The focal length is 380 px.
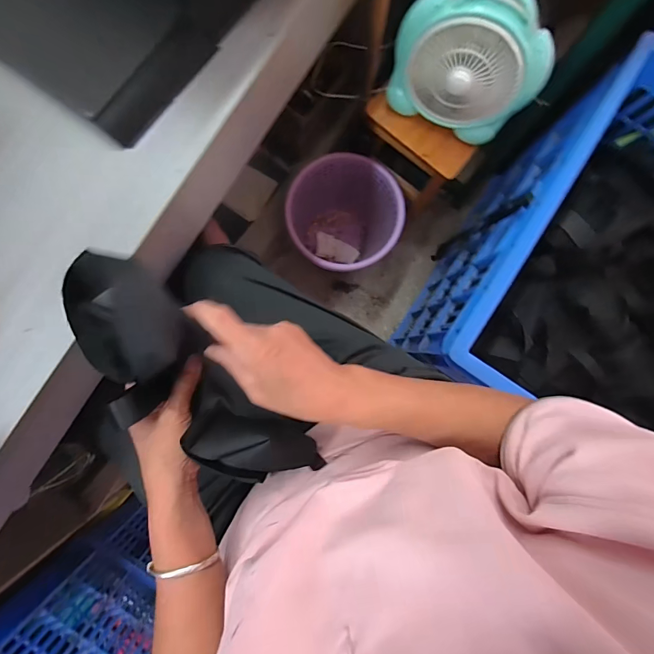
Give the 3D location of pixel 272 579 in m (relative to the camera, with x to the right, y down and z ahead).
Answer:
(-0.040, 0.181, 0.281)

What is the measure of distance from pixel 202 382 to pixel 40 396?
173mm

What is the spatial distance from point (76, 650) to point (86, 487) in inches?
12.59

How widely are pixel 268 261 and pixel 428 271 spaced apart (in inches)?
18.98

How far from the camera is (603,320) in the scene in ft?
2.404

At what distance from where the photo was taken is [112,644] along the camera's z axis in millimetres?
639

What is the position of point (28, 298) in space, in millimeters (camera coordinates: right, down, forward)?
(-310, -30, 384)

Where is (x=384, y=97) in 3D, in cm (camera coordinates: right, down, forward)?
(11.2, -45.1, 73.1)

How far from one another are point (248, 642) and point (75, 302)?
0.300 meters

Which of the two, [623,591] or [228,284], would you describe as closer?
[623,591]

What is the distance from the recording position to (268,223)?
932 mm

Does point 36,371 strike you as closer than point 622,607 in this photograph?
No

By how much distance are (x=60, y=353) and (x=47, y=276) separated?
0.081m

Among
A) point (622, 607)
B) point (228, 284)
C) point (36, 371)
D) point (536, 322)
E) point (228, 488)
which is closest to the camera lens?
point (622, 607)

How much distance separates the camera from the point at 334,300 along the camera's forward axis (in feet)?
3.783

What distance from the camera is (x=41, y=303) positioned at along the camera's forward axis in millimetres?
385

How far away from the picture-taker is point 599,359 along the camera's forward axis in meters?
0.728

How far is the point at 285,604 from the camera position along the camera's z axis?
26.4 cm

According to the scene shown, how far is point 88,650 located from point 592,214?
1.105 meters

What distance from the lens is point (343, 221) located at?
1.157 metres

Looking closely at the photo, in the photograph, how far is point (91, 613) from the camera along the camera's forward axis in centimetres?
65.9

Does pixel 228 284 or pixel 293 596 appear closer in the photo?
pixel 293 596

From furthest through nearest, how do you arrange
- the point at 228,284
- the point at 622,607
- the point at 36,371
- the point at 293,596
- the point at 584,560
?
the point at 228,284
the point at 36,371
the point at 293,596
the point at 584,560
the point at 622,607
